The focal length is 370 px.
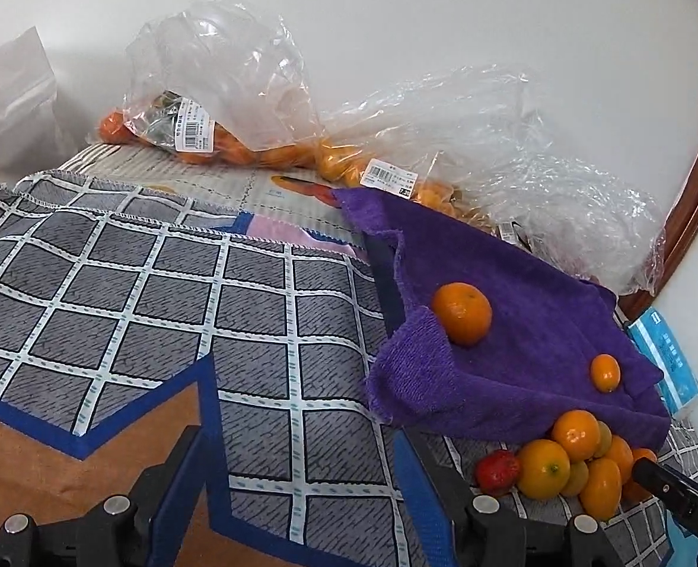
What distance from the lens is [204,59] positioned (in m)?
0.217

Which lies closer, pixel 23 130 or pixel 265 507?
pixel 265 507

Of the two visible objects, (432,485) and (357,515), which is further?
(357,515)

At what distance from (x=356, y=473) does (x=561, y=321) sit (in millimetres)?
313

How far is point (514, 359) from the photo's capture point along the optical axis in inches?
9.79

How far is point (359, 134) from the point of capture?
385mm

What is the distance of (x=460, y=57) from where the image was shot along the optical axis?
15.67 inches

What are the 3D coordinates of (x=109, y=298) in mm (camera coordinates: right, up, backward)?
(-120, -4, -155)

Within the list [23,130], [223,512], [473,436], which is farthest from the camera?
[23,130]

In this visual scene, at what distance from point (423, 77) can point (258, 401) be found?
0.381m

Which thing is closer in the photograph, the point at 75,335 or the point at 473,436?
the point at 75,335

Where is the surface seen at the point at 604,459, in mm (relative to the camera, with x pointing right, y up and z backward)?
(167, -100, -169)

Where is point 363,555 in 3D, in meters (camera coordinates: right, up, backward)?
(0.009, -0.097, -0.105)

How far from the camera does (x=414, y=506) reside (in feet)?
0.271

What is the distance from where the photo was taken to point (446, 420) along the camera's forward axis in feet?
0.534

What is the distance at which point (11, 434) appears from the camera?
3.14 inches

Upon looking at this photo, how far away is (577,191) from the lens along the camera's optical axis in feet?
1.229

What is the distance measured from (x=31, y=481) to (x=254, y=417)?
93 millimetres

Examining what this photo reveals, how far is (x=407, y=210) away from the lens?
311mm

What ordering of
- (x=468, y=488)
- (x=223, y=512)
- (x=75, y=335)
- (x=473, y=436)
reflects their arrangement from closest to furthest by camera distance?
(x=468, y=488) < (x=223, y=512) < (x=75, y=335) < (x=473, y=436)

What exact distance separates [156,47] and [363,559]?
1.090 ft

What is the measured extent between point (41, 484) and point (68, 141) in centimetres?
45.0

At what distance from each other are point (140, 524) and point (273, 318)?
0.138m
